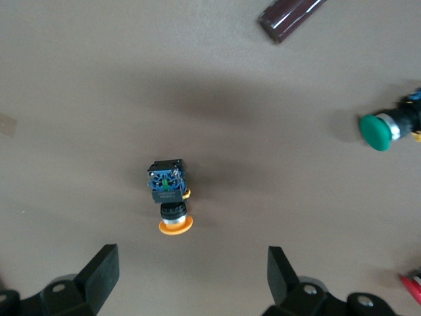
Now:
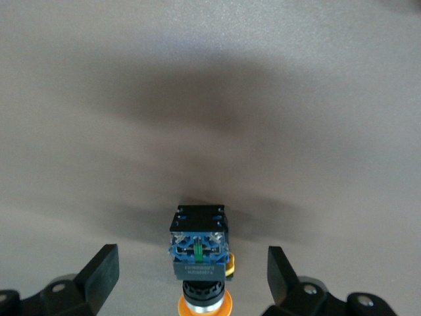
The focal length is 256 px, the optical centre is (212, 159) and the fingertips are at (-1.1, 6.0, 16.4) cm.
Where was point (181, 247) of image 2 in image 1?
[155, 181]
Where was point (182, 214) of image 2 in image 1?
[156, 164]
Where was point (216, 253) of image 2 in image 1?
[175, 183]
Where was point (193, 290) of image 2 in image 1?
[165, 210]
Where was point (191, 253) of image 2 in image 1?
[160, 184]
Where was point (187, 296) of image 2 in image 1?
[162, 215]
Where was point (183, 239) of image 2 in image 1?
[156, 176]
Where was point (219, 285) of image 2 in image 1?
[181, 207]
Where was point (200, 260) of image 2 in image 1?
[167, 188]
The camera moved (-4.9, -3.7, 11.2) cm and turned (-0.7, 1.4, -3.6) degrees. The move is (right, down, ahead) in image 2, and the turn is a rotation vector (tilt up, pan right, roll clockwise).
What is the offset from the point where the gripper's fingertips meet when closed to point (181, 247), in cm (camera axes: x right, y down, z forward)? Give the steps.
In image 1: (155, 181)
Lens distortion: small
Corrected for the turn = (155, 181) rotated by (0.7, -1.4, 3.6) degrees = (147, 174)
Parallax in y = 174 − 247 = -73 px
Pixels from centre = 174 − 159 = 15 px
Depth = (focal length × move down − pixels from centre × move ahead) ÷ parallax = (256 × (-3.7) − 15 × 11.2) ÷ (-73) = (-947.2 − 168) ÷ (-73) = -1115.2 ÷ (-73) = 15.3 cm
Right of the camera = (x − centre x) × depth ÷ focal length = (181 − 212) × 15.3 ÷ 256 = -1.9 cm
Down from the camera = (y − centre y) × depth ÷ focal length = (247 − 159) × 15.3 ÷ 256 = 5.3 cm
From the fingertips = (right, down, depth) − fingertips = (-1.9, 5.3, 15.3) − (-1.1, 6.0, 16.4) = (-0.8, -0.7, -1.1) cm
Between the fingers? yes
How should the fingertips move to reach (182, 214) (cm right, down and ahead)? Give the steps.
In image 1: (156, 164)
Lens distortion: small
Corrected for the turn = (156, 164) rotated by (0.7, -1.4, 3.6) degrees = (149, 157)
Parallax in y = 157 − 214 = -57 px
Pixels from centre = 157 − 159 = -2 px
Depth = (focal length × move down − pixels from centre × move ahead) ÷ parallax = (256 × (-3.7) − (-2) × 11.2) ÷ (-57) = (-947.2 − (-22.4)) ÷ (-57) = -924.8 ÷ (-57) = 16.2 cm
Right of the camera = (x − centre x) × depth ÷ focal length = (182 − 212) × 16.2 ÷ 256 = -1.9 cm
Down from the camera = (y − centre y) × depth ÷ focal length = (214 − 159) × 16.2 ÷ 256 = 3.5 cm
From the fingertips = (right, down, depth) − fingertips = (-1.9, 3.5, 16.2) − (-1.1, 6.0, 16.4) = (-0.8, -2.5, -0.2) cm
Between the fingers? no
